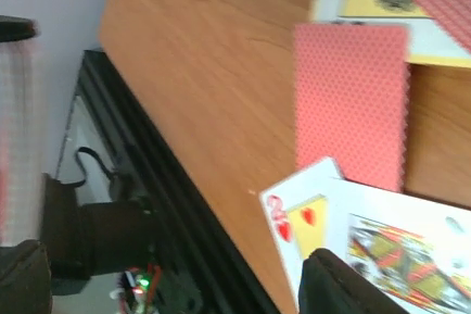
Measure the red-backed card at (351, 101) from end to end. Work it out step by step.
True size: about 7.6 cm
Opposite edges: (351, 25), (351, 179)
Apparent size = 179 - 25 = 154 px
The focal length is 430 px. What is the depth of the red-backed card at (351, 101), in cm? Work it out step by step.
Distance = focal length * true size / apparent size = 430 * 7.6 / 154 = 21.2 cm
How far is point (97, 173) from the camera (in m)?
0.504
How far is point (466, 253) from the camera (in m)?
0.168
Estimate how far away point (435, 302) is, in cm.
17.8
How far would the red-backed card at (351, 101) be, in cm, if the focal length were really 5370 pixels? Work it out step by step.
Distance = focal length * true size / apparent size = 5370 * 7.6 / 154 = 265.0 cm
